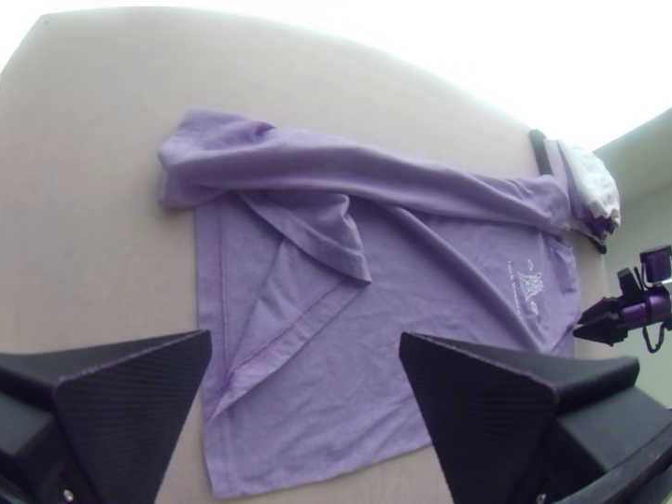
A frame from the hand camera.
Give the depth of the shirt seen at (401, 307) relative to the camera. (Unit: meters) Tell me briefly. -> Close to 0.301 m.
Estimate how far from the lens point (204, 244) is. (Unit: meters) Tell me briefly. -> It's roughly 0.236 m from the lens.
If you measured straight from point (388, 121) to the shirt seen at (401, 307) with a ruler, what would you get? (Unit: meters) Tell me briefly. -> They're about 0.223 m apart.
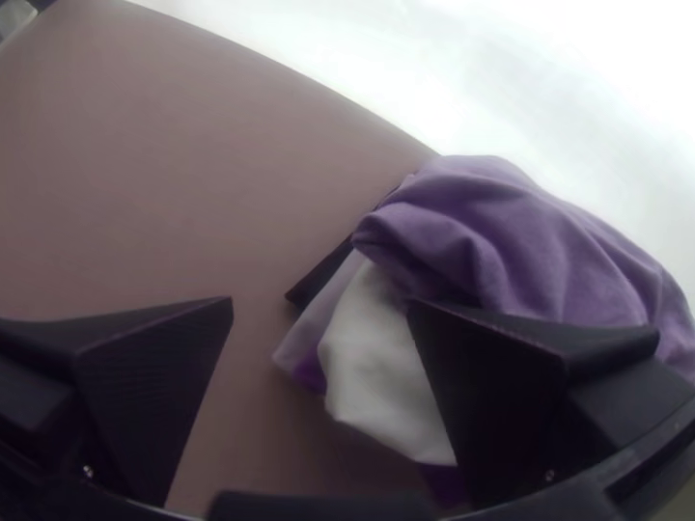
Give the depth of point (114, 161) relative to the camera. (Unit: meters) Tell me briefly. -> Close to 0.270 m.
Estimate how far from the lens point (374, 278) is. (Unit: meters) Tell me briefly. -> It's roughly 0.172 m from the lens.
If you measured straight from point (114, 161) to point (125, 70) with a ruler, what would you get? (Unit: meters) Tell me briefly. -> They're about 0.152 m apart.
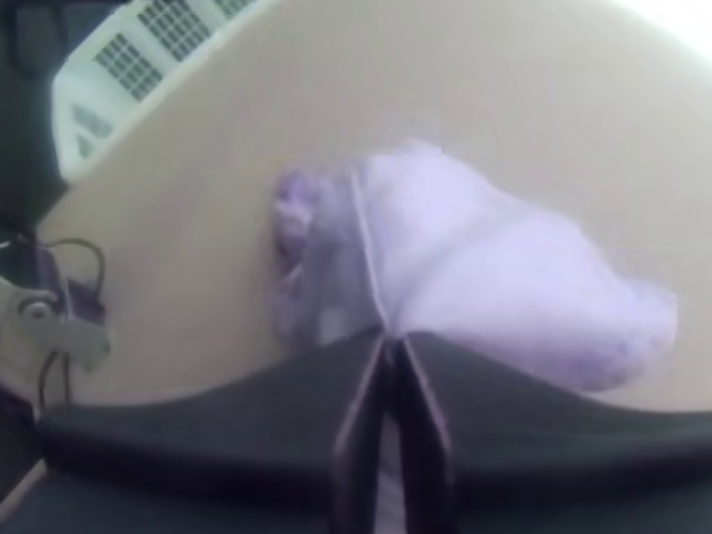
Give the depth of point (150, 153) relative to the camera. (Unit: meters) Tell me briefly. -> Close to 0.615 m.
Estimate how far from the lens point (622, 89) is. (Unit: meters) Tell me briefly. -> It's roughly 0.375 m from the lens.
If you measured straight from point (677, 165) to point (66, 396) with a ruler, what would you get? (Unit: meters) Tell me briefly. -> They're about 0.683 m apart.
